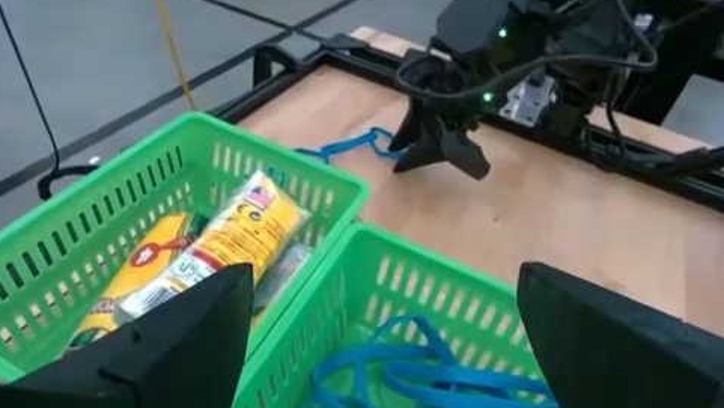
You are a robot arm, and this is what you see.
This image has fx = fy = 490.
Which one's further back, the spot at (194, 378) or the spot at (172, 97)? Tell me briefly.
the spot at (172, 97)

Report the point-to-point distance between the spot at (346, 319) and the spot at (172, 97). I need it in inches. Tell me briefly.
Somewhere around 84.6 inches.

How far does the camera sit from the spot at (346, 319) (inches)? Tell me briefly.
Estimated at 9.2 inches.

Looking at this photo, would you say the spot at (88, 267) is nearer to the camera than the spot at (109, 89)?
Yep

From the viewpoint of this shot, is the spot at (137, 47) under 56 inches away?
Nope

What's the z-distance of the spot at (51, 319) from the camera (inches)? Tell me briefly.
About 8.2 inches from the camera.

